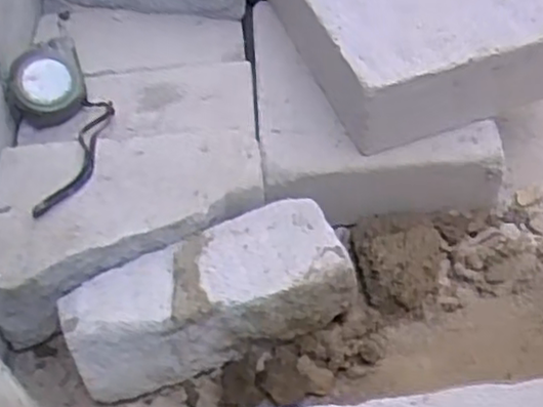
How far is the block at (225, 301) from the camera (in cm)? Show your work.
Edges: (71, 354), (343, 246)
True size ~ 21.2 cm
Size in the image = sqrt((343 - 71)**2 + (354 - 246)**2) = 293 px
Focal length ~ 740 px
Distance from the camera = focal length * true size / size in the image = 740 * 21.2 / 293 = 53.5 cm
